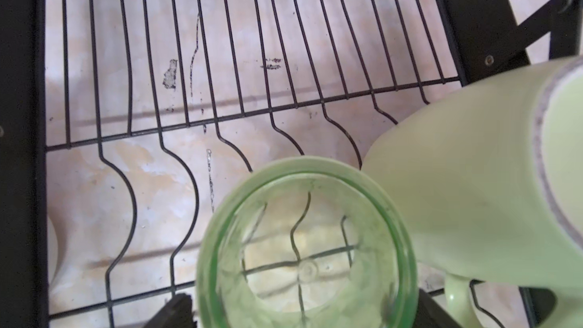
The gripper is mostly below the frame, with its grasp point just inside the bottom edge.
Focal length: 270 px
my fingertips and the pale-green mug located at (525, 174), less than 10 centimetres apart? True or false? true
